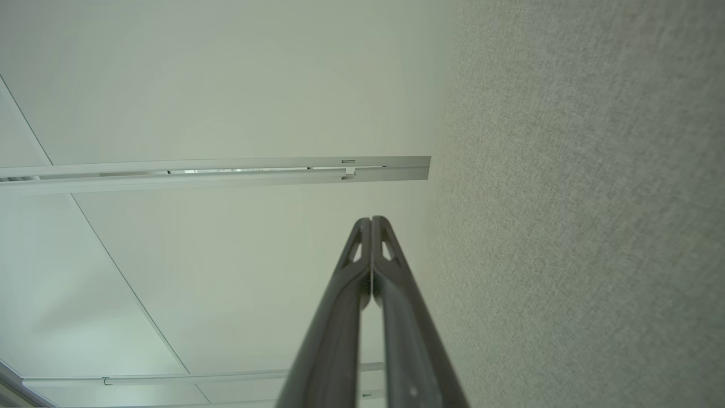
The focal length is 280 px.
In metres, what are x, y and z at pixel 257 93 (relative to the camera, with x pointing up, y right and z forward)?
(0.251, -0.235, 0.634)

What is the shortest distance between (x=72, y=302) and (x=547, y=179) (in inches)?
51.16

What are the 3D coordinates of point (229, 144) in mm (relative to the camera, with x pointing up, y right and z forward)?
(148, -328, 691)

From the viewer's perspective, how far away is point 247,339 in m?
1.023

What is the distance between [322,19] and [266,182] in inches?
15.80

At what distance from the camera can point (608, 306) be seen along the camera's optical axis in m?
0.132

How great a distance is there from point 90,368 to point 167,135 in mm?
1082

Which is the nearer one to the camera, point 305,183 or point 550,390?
point 550,390

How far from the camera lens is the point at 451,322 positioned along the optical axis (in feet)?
1.062

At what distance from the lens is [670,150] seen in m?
0.104

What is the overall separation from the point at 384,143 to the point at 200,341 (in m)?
0.973

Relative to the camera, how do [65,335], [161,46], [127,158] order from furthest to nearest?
[65,335] > [127,158] > [161,46]

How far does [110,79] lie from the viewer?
0.591 metres

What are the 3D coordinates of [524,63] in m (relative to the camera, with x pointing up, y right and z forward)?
(0.099, 0.115, 0.192)

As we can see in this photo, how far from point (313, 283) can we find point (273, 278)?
0.131m

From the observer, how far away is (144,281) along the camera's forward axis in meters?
0.842

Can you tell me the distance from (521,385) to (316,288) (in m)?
0.802

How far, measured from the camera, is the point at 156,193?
2.349 feet

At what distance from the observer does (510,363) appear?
0.210 metres

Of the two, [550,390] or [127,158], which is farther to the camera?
[127,158]

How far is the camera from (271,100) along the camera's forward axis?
64.3cm

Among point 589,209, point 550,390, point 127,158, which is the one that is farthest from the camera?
point 127,158

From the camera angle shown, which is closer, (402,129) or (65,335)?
(402,129)
